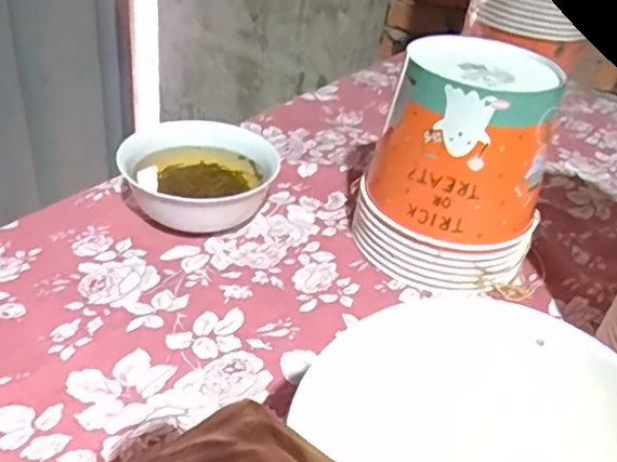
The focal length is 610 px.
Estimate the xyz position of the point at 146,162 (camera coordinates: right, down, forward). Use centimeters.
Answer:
(-15.7, -6.6, 59.2)

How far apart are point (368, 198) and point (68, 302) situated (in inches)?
10.92

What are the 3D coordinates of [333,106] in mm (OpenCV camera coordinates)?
(35, -173, 854)

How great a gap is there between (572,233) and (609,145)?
26.9cm

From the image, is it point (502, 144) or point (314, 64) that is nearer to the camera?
point (502, 144)

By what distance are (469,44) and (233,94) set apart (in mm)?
842

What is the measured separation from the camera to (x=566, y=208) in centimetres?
69.9

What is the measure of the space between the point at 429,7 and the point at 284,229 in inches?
29.32

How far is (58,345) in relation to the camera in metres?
0.449

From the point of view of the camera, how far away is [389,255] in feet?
1.818

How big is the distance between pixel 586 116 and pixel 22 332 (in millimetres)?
815

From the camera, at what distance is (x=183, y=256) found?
21.66 inches

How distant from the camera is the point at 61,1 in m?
1.260

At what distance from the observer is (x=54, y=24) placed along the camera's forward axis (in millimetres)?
1294

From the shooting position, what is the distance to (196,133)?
616 millimetres

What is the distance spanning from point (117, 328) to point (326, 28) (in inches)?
32.27

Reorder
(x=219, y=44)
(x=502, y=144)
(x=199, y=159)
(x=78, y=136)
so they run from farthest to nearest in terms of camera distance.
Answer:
(x=78, y=136) → (x=219, y=44) → (x=199, y=159) → (x=502, y=144)

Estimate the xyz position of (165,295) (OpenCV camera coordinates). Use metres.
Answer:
(-0.119, 0.054, 0.505)

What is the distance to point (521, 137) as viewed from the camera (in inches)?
18.98

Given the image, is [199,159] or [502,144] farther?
[199,159]

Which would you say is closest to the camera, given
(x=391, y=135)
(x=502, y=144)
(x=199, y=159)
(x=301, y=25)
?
(x=502, y=144)

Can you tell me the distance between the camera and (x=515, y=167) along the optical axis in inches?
19.52

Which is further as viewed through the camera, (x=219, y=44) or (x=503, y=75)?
(x=219, y=44)
